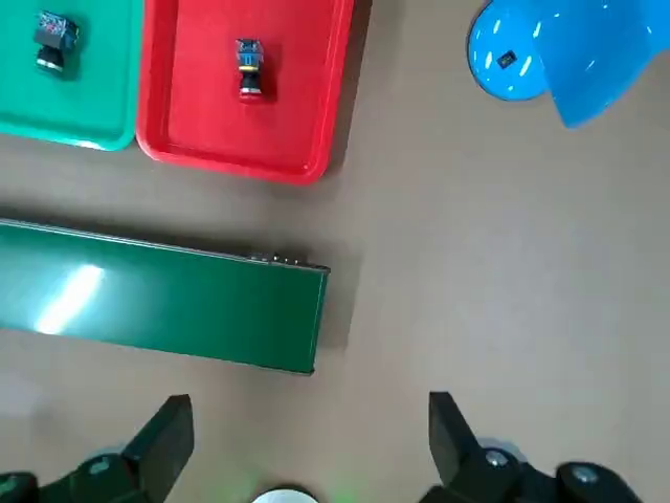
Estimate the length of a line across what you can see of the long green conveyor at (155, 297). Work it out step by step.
True size ≈ 15.0 cm
Edges: (148, 348), (164, 246)
Apparent size = sqrt((164 - 148)^2 + (348 - 246)^2) = 103 px
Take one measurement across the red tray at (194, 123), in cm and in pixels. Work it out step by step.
True size ≈ 26.0 cm
Edges: (141, 79), (338, 92)
Apparent size = sqrt((338 - 141)^2 + (92 - 79)^2) = 197 px
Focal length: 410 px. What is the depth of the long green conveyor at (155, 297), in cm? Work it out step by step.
Depth = focal length * true size / apparent size = 410 * 15.0 / 103 = 59.7 cm
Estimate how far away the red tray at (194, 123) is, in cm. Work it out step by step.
Depth = focal length * true size / apparent size = 410 * 26.0 / 197 = 54.1 cm
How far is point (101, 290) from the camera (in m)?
0.555
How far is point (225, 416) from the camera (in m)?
0.674
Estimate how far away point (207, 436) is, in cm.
68.1
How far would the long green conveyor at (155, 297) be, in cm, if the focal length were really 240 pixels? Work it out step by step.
Depth = focal length * true size / apparent size = 240 * 15.0 / 103 = 35.0 cm
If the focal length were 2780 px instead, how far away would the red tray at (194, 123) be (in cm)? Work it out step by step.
Depth = focal length * true size / apparent size = 2780 * 26.0 / 197 = 366.9 cm
